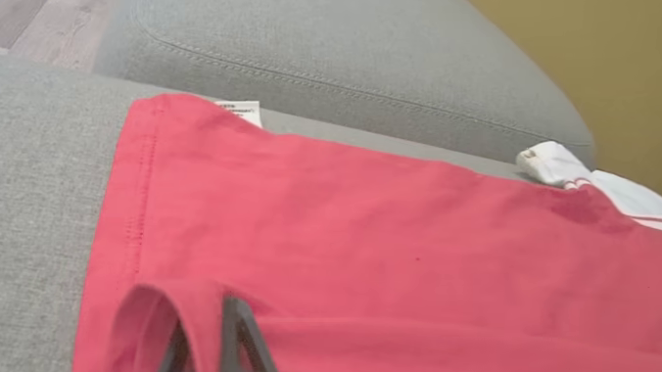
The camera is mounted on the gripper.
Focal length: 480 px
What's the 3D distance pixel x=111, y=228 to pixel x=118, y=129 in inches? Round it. 3 in
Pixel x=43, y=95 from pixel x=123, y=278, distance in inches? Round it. 6 in
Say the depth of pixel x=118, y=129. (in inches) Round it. 9 in
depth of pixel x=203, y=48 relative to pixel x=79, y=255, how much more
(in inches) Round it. 12 in
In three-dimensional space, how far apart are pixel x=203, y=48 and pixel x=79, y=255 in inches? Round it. 13 in
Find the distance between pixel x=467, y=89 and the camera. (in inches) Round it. 22 in
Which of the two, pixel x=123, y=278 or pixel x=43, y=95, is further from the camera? pixel x=43, y=95
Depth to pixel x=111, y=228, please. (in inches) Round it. 6 in
